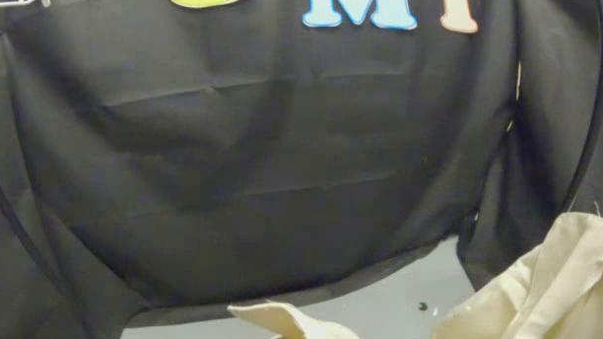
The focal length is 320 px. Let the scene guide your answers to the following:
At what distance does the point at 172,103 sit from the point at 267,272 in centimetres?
69.9

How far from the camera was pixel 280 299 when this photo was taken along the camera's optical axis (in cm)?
109.0

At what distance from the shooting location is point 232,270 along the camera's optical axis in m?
0.984

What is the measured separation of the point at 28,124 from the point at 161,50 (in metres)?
0.447

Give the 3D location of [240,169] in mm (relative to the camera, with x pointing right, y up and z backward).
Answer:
(-154, 3, -792)

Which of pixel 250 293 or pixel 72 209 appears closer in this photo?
pixel 72 209

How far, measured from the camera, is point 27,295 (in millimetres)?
569

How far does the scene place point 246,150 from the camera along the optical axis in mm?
769

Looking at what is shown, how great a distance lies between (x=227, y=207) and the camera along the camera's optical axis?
84.6 cm

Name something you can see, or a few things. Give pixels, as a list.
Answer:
- cream garment (515,331)

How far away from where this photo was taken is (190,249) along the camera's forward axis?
35.52 inches

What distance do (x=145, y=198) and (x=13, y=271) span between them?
18.95 inches

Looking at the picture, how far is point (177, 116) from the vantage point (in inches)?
27.62

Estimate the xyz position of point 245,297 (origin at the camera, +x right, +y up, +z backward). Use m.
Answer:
(-0.206, -0.544, -1.082)

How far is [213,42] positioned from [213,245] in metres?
0.657

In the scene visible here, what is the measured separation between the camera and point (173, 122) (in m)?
0.706

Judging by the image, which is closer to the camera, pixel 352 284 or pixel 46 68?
pixel 46 68
